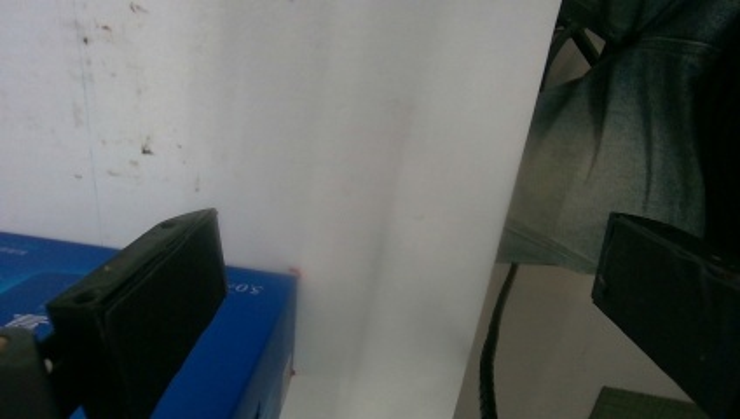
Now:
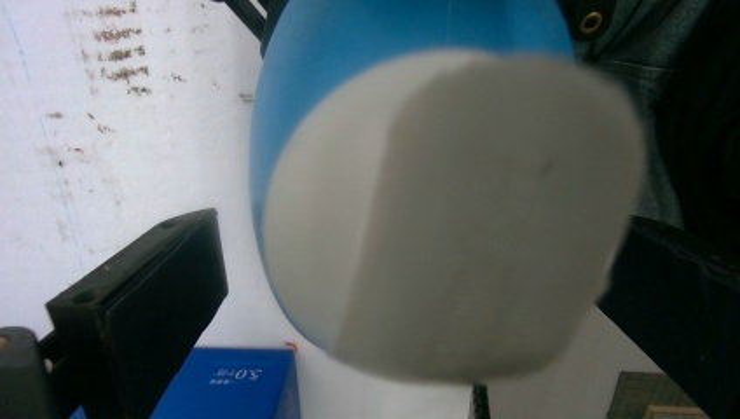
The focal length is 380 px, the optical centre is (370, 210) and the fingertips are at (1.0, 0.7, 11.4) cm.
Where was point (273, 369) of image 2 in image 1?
[274, 288]
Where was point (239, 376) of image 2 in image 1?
[240, 289]
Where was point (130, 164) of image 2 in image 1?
[157, 51]
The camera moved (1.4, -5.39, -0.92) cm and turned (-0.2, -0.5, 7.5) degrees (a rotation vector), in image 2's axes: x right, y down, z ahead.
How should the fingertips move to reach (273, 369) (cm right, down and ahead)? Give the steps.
Same point in image 1: (274, 288)
Lens distortion: small
With the camera's turn undone = (274, 288) rotated by (0.2, 0.5, -7.5) degrees = (288, 298)
Shift in y = 298 − 369 = -71 px
Pixels from centre = 298 − 210 = 88 px
Depth = (focal length × move down − pixels from centre × move ahead) / shift = (380 × (-5.39) − 88 × (-0.92)) / (-71) = (-2048.2 − (-80.96)) / (-71) = -1967.24 / (-71) = 27.7 cm
Right of the camera = (x − centre x) × depth / focal length = (273 − 370) × 27.7 / 380 = -7.1 cm
Down from the camera = (y − centre y) × depth / focal length = (369 − 210) × 27.7 / 380 = 11.6 cm
From the fingertips = (right, down, depth) − fingertips = (-7.1, 11.6, 27.7) − (1.0, 0.7, 11.4) = (-8.1, 10.9, 16.3) cm
Between the fingers? no
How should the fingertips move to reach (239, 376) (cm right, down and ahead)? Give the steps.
Same point in image 1: (240, 289)
Lens distortion: small
With the camera's turn undone = (240, 289) rotated by (0.2, 0.5, -7.5) degrees = (255, 303)
Shift in y = 303 − 376 = -73 px
Pixels from centre = 303 − 210 = 93 px
Depth = (focal length × move down − pixels from centre × move ahead) / shift = (380 × (-5.39) − 93 × (-0.92)) / (-73) = (-2048.2 − (-85.56)) / (-73) = -1962.64 / (-73) = 26.9 cm
Right of the camera = (x − centre x) × depth / focal length = (239 − 370) × 26.9 / 380 = -9.3 cm
Down from the camera = (y − centre y) × depth / focal length = (376 − 210) × 26.9 / 380 = 11.8 cm
From the fingertips = (right, down, depth) − fingertips = (-9.3, 11.8, 26.9) − (1.0, 0.7, 11.4) = (-10.3, 11.1, 15.5) cm
Between the fingers? no
